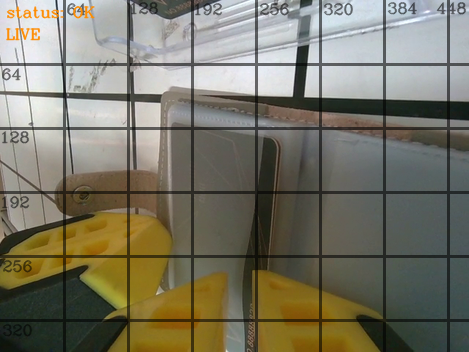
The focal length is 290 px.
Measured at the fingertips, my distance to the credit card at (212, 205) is three centimetres.
